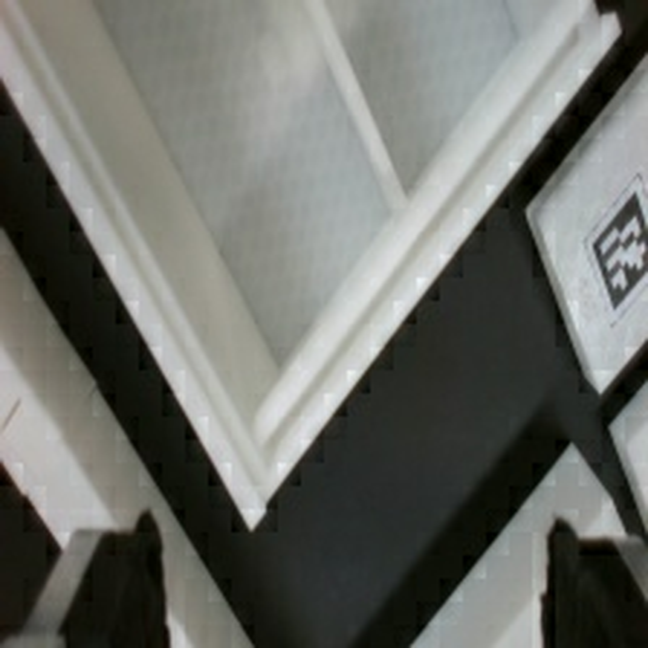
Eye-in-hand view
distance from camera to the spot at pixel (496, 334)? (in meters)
0.200 m
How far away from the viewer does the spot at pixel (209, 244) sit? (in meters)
0.183 m
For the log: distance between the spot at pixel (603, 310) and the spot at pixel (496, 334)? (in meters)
0.042 m
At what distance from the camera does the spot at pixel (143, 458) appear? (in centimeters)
20.2 cm
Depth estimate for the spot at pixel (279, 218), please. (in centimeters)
18.8 cm
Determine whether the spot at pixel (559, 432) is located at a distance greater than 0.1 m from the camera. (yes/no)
Yes
